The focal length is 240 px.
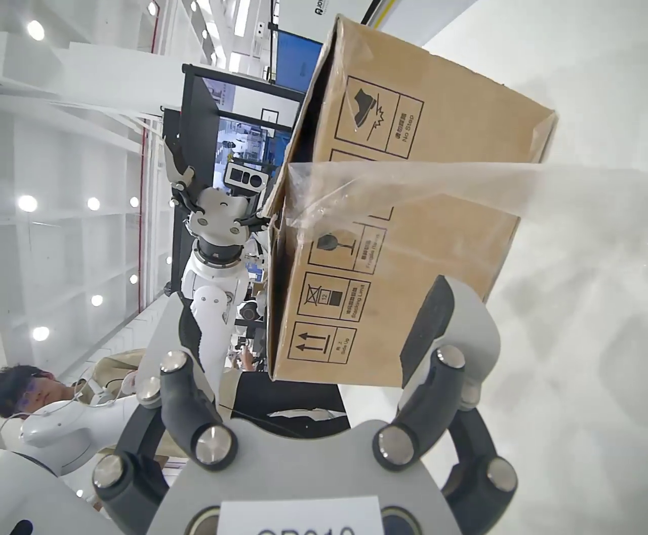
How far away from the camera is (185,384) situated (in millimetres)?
70

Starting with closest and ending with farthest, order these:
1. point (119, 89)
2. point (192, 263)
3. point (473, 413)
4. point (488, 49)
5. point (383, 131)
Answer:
point (473, 413) → point (383, 131) → point (488, 49) → point (192, 263) → point (119, 89)

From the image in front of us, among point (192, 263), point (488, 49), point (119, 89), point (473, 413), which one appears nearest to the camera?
point (473, 413)

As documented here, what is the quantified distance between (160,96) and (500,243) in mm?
3803

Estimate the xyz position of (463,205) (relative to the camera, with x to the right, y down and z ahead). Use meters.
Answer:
(0.100, -0.042, 0.162)

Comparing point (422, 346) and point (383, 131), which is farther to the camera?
point (383, 131)

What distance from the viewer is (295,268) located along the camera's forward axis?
16.3 centimetres

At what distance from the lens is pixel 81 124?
10.855ft

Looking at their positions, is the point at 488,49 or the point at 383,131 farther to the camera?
the point at 488,49

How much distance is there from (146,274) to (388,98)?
20.735 feet

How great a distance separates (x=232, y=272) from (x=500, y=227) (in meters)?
0.343

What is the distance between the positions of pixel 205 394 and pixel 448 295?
0.285ft

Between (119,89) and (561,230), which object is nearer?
(561,230)

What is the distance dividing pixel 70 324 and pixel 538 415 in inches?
230.85

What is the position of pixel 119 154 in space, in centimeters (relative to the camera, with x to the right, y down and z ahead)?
(-366.1, -206.9, 426.0)

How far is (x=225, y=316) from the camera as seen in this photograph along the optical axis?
41.7 centimetres

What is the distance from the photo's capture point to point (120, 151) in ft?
14.017

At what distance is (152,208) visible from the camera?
4814mm

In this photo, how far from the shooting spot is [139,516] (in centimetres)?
5.3

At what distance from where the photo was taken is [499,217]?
0.168 meters

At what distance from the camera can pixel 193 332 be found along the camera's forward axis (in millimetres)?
101

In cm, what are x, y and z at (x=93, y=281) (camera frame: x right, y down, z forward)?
(-409.6, 27.0, 427.3)

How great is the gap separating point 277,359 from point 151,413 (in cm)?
11.9
